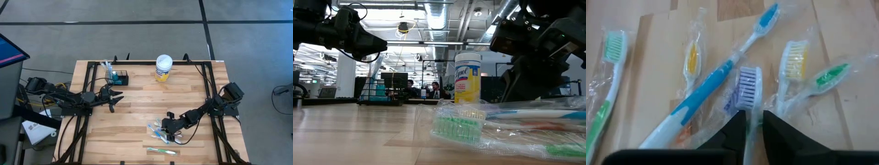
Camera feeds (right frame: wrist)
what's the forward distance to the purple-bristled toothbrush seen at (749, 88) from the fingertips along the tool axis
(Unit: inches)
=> Around 0.6 inches to go.
